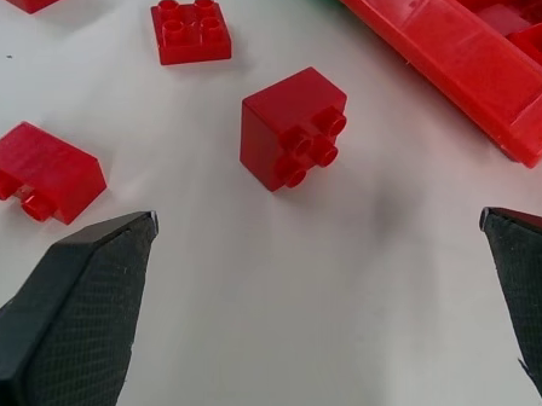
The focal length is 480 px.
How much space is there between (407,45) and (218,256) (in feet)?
0.381

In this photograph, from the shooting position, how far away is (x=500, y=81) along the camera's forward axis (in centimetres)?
17.2

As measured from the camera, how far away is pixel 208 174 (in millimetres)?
185

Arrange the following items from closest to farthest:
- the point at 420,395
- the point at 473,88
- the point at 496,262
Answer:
the point at 496,262, the point at 420,395, the point at 473,88

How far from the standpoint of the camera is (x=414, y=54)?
0.630 ft

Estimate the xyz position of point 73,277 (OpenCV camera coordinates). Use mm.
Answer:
(-28, 11, 70)

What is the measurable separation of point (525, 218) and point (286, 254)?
0.294 ft

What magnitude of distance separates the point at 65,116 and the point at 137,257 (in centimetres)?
13.0

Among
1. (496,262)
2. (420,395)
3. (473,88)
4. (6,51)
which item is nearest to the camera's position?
(496,262)

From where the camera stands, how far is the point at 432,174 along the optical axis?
0.626 feet

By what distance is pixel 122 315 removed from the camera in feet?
0.279

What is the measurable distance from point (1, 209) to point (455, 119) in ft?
0.610

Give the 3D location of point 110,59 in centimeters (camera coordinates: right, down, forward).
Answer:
(-7.3, -6.6, 22.1)

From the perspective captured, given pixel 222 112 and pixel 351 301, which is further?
pixel 222 112

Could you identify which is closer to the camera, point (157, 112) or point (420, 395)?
point (420, 395)

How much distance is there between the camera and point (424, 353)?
0.148 meters

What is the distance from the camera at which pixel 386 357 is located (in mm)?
147

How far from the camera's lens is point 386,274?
163mm

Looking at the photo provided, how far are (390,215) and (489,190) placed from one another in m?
0.046

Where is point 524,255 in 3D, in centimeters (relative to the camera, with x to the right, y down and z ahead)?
(4.6, 1.0, 8.5)

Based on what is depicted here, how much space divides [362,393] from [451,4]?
149 millimetres

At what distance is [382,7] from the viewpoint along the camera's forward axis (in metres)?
0.201

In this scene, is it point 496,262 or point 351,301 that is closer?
point 496,262
